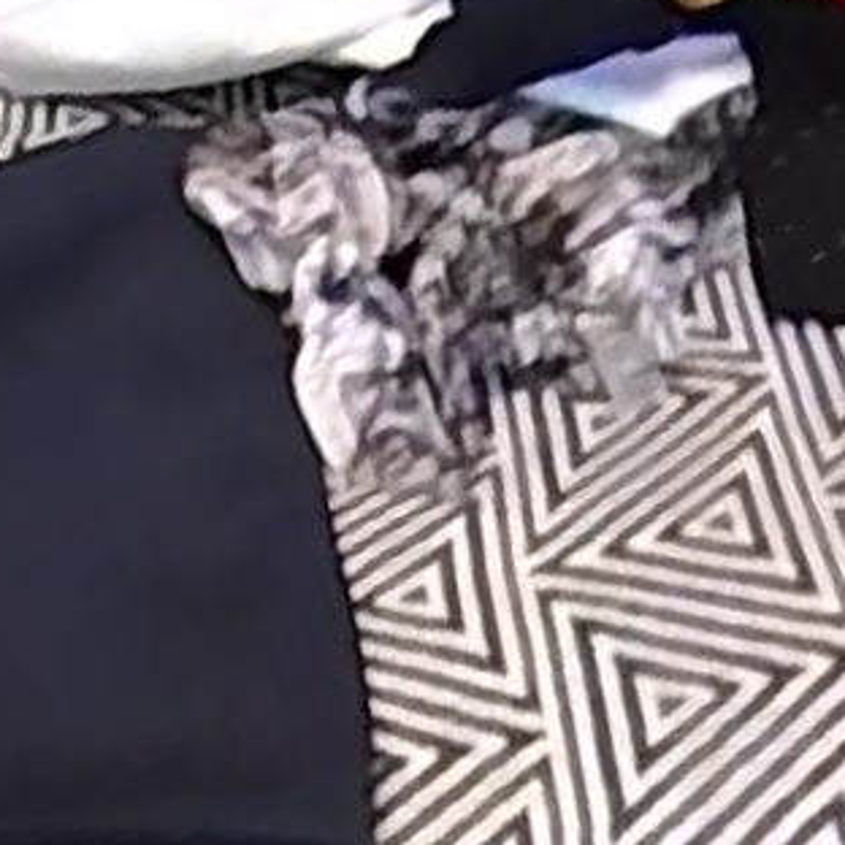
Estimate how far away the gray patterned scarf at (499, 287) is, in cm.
86.4
